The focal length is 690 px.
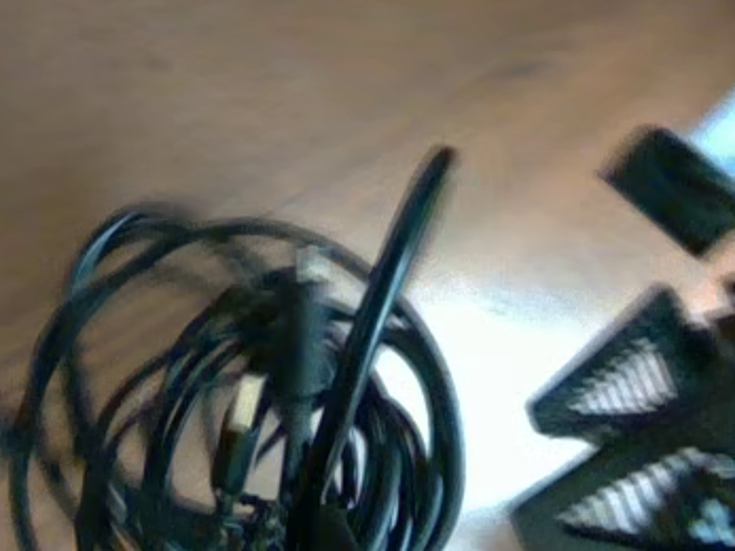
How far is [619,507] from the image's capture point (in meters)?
0.20

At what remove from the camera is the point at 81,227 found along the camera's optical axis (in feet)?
1.01

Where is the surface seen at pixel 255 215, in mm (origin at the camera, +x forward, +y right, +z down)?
(358, -59, -31)

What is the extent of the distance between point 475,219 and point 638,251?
0.525ft

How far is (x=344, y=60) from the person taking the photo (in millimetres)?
404

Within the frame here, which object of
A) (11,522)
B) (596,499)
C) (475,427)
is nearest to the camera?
(596,499)

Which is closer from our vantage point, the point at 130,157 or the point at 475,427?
the point at 130,157

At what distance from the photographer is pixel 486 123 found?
1.510 feet

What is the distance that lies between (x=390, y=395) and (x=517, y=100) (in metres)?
0.23

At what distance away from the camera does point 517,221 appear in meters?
0.47

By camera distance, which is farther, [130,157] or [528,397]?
[528,397]

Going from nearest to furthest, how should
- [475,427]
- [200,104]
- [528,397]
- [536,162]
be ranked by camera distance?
[200,104] < [475,427] < [528,397] < [536,162]

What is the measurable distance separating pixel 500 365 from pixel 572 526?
23.4 cm

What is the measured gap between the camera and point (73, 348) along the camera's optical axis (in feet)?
0.97

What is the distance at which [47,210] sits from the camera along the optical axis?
0.30m

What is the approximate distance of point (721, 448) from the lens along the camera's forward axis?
182mm

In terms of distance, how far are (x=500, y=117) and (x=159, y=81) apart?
0.23 metres

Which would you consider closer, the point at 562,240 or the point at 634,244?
the point at 562,240

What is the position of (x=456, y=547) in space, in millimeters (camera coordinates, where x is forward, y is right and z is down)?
(401, 51, 159)

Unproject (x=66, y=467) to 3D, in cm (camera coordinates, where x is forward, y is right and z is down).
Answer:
(28.9, -13.2, 8.4)

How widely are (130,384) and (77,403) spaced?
0.079 feet

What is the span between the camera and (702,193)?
214 millimetres

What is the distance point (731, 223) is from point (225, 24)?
0.872 ft
